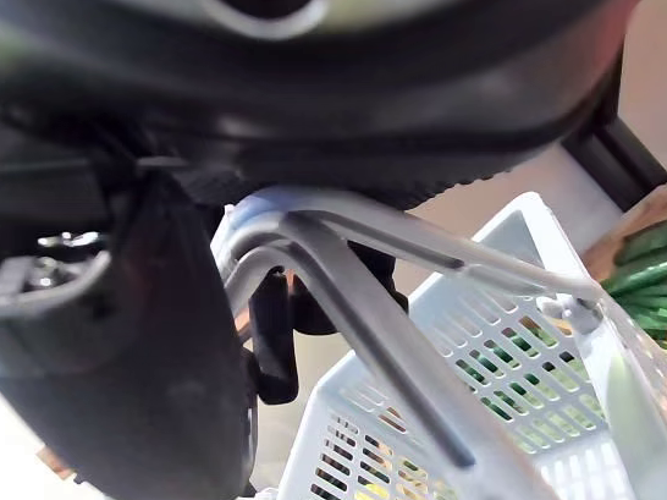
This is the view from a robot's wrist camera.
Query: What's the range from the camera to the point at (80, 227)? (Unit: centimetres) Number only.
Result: 4.6
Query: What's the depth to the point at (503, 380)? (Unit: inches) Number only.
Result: 13.5
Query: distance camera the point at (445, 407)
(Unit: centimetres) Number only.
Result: 6.5
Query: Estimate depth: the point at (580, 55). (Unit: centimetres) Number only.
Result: 5.2
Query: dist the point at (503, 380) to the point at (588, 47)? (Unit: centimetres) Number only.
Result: 34.9
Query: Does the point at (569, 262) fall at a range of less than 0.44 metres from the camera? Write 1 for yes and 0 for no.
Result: 1
